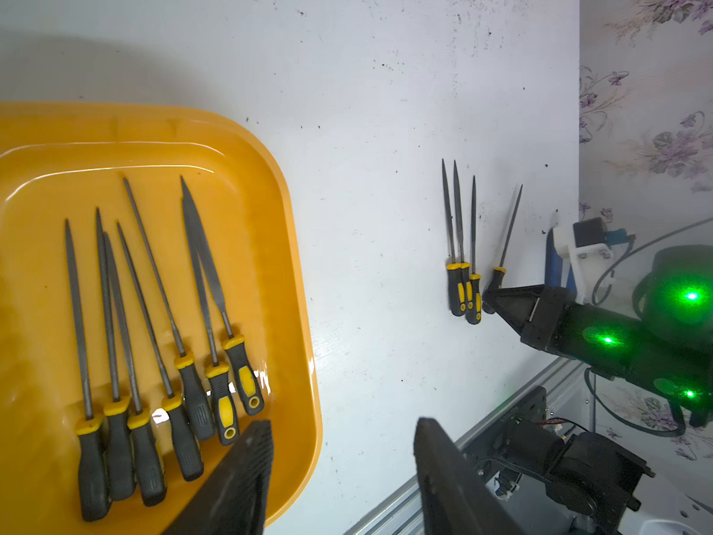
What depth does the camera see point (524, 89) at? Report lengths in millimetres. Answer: I'd say 427 millimetres.
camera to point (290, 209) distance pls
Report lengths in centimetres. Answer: I'd say 18.7 centimetres.
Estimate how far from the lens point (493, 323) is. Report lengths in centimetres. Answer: I'd say 44.2 centimetres.
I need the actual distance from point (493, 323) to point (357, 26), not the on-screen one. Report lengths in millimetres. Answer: About 383 millimetres apart.
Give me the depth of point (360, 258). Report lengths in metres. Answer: About 0.301 metres.
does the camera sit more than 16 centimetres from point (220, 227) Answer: yes
